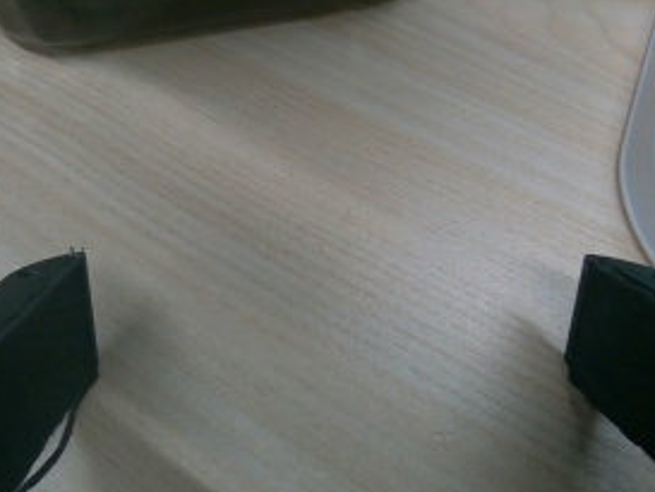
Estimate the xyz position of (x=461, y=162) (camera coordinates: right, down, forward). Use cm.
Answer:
(3.0, -1.9, 12.2)

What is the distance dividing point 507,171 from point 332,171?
40mm

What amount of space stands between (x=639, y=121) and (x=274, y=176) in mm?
85

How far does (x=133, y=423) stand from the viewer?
0.091 metres

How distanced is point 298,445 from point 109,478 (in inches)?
1.30

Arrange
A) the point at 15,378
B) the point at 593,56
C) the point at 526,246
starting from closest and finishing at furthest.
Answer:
the point at 15,378, the point at 526,246, the point at 593,56

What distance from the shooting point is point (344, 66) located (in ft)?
0.437

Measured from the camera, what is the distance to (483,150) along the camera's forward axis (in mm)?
124

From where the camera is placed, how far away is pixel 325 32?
0.138 m

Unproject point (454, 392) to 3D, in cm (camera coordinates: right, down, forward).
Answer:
(2.3, 2.7, 9.9)

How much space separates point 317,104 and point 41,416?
91 mm

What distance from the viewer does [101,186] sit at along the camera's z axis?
0.112 m

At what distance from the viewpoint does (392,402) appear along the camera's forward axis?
0.317 feet

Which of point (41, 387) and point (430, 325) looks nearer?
point (41, 387)

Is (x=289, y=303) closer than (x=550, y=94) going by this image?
Yes

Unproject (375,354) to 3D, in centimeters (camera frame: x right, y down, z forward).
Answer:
(0.9, 2.0, 10.0)

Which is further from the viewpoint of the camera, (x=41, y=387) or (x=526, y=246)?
(x=526, y=246)

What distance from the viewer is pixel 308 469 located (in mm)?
90

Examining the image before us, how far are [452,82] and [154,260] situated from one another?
0.278 feet

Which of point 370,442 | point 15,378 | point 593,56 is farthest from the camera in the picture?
point 593,56

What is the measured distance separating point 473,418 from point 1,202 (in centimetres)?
10.6

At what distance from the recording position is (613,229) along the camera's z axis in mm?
117

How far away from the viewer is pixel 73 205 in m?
0.109
